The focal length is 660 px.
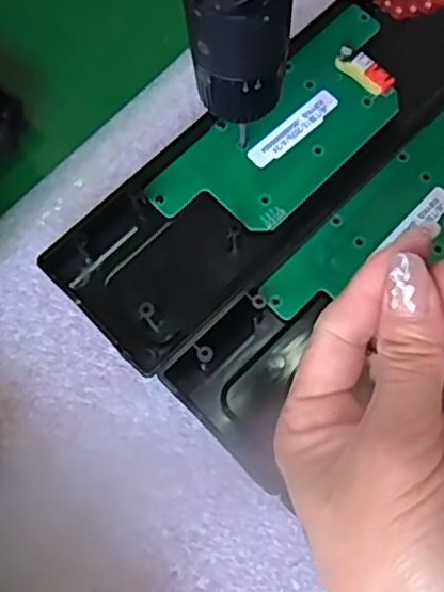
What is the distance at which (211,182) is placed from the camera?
0.292 metres

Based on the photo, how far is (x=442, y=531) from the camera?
166 millimetres

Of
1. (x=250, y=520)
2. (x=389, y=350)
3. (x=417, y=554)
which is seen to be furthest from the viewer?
(x=250, y=520)

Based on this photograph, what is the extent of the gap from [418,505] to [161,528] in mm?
134

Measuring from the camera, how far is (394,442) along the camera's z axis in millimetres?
174

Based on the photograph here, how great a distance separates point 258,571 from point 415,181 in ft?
0.584

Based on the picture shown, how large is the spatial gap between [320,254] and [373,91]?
3.27 inches

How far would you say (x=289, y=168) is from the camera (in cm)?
29.3

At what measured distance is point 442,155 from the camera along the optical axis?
11.52 inches

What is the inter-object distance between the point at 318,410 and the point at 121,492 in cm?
11.0

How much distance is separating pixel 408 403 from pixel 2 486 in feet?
0.578

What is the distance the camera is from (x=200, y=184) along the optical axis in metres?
0.292

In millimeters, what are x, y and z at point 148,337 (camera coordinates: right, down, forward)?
(-31, 18, 285)

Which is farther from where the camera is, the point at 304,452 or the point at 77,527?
the point at 77,527

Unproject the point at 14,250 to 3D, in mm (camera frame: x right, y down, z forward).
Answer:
(-93, -21, 299)

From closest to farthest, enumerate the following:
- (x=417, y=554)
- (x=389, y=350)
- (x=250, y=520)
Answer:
(x=417, y=554) < (x=389, y=350) < (x=250, y=520)

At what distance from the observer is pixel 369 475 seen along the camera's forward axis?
175 mm

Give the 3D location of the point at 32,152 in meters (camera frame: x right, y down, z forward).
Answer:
(-0.097, -0.074, 0.341)

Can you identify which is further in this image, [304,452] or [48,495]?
[48,495]

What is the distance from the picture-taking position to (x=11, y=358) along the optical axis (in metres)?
0.285

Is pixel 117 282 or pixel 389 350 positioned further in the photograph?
pixel 117 282

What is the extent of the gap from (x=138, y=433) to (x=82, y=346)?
45 millimetres

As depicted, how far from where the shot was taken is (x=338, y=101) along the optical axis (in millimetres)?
299
